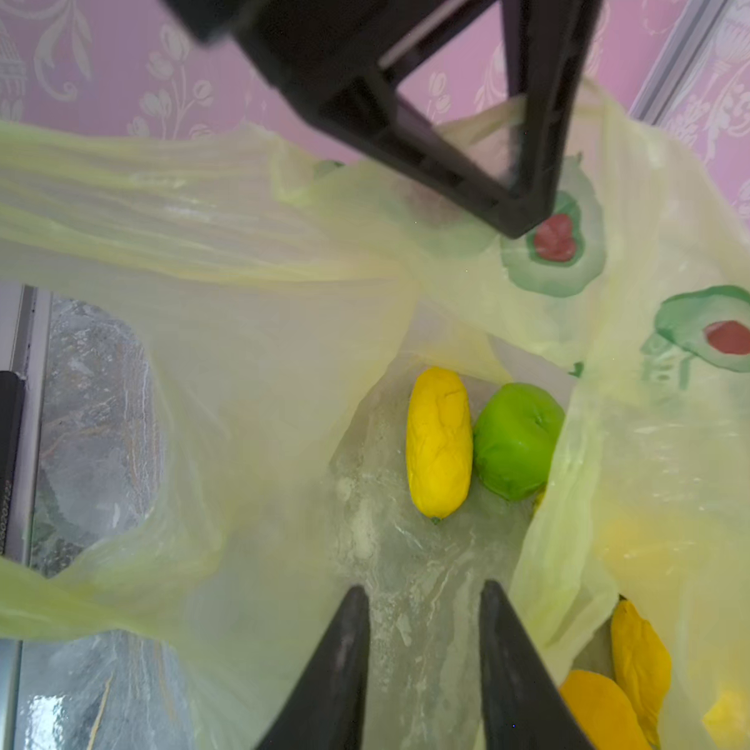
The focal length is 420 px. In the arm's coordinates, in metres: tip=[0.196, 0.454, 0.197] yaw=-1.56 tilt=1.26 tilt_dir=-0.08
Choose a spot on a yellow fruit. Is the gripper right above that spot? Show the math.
Yellow fruit: at (437, 417)
Going straight down, the gripper lands at: (329, 722)
Error right in the image: about 0.050 m
Error up in the image: about 0.157 m
Image right, in the arm's axes = (cos(yaw), sin(yaw)) = (cos(-1.56), sin(-1.56)) = (0.011, -1.000)
Image up, in the arm's axes = (-sin(yaw), cos(yaw)) = (1.000, 0.011)
Move = error right * image right + error up * image up = 0.050 * (0.011, -1.000) + 0.157 * (1.000, 0.011) = (0.158, -0.048) m
Target = tip + move = (0.196, 0.454) + (0.158, -0.048) = (0.354, 0.406) m
Length of the move = sqrt(0.158^2 + (-0.048)^2) = 0.165 m
Lined up (within 0.02 m)? 0.165 >= 0.02, so no
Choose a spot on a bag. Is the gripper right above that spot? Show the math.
Bag: at (329, 251)
Going straight down, the gripper lands at: (329, 722)
Error right in the image: about -0.034 m
Error up in the image: about 0.085 m
Image right, in the arm's axes = (cos(yaw), sin(yaw)) = (cos(-1.56), sin(-1.56)) = (0.011, -1.000)
Image up, in the arm's axes = (-sin(yaw), cos(yaw)) = (1.000, 0.011)
Move = error right * image right + error up * image up = -0.034 * (0.011, -1.000) + 0.085 * (1.000, 0.011) = (0.085, 0.035) m
Target = tip + move = (0.196, 0.454) + (0.085, 0.035) = (0.281, 0.489) m
Length of the move = sqrt(0.085^2 + 0.035^2) = 0.092 m
Lined up (within 0.02 m)? 0.092 >= 0.02, so no
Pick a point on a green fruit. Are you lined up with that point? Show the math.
Green fruit: at (516, 430)
Going straight down, the gripper lands at: (329, 722)
Error right in the image: about 0.102 m
Error up in the image: about 0.144 m
Image right, in the arm's axes = (cos(yaw), sin(yaw)) = (cos(-1.56), sin(-1.56)) = (0.011, -1.000)
Image up, in the arm's axes = (-sin(yaw), cos(yaw)) = (1.000, 0.011)
Move = error right * image right + error up * image up = 0.102 * (0.011, -1.000) + 0.144 * (1.000, 0.011) = (0.145, -0.100) m
Target = tip + move = (0.196, 0.454) + (0.145, -0.100) = (0.341, 0.354) m
Length of the move = sqrt(0.145^2 + (-0.100)^2) = 0.176 m
Lined up (within 0.02 m)? 0.176 >= 0.02, so no
